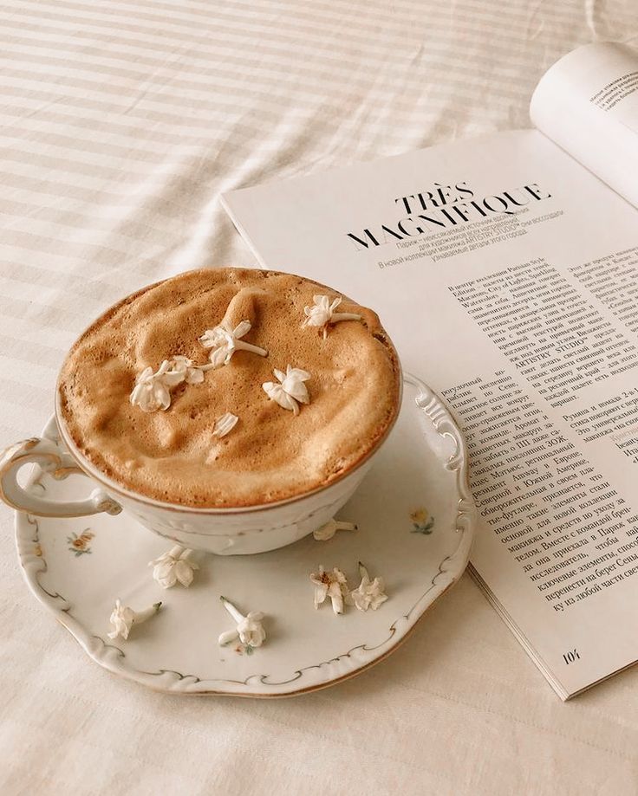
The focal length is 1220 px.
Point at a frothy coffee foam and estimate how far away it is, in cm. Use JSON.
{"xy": [230, 388], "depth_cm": 36.5}
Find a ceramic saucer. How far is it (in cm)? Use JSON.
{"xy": [276, 580], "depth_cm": 38.0}
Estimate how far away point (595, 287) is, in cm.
49.5
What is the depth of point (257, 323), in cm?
38.2
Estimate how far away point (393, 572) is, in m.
0.380
